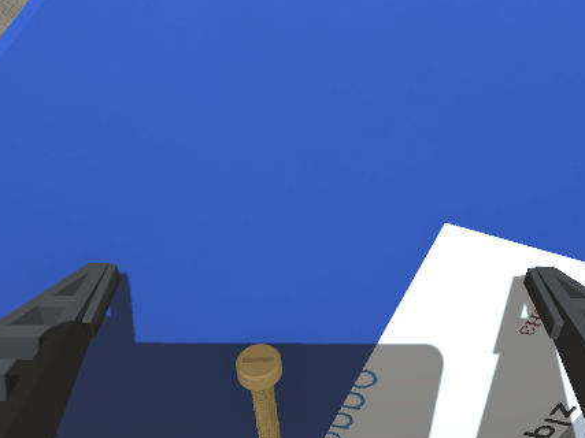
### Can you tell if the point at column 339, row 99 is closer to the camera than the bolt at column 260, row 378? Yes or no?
yes

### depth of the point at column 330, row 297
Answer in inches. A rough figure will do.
4 in

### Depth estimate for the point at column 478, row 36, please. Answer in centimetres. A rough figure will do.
8 cm

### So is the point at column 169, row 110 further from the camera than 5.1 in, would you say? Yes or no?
no

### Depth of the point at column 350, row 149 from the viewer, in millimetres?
93 mm

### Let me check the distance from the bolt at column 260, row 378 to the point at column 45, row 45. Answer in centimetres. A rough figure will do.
7 cm

